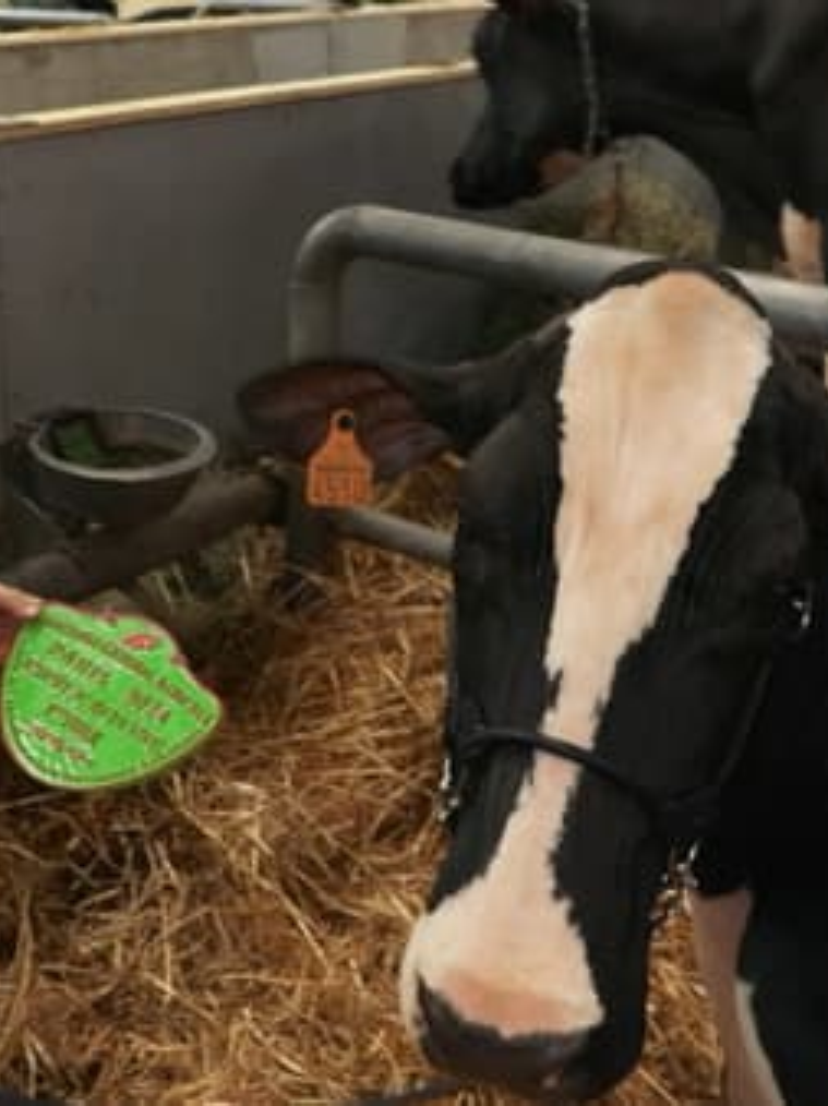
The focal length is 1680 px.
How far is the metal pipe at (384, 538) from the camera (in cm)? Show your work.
Endpoints: (329, 513), (453, 552)
Physical size ≈ 25.1 cm
Size in the image = sqrt((453 - 329)^2 + (552 - 513)^2) = 130 px
Distance = focal length * physical size / size in the image = 1680 * 25.1 / 130 = 324.4 cm
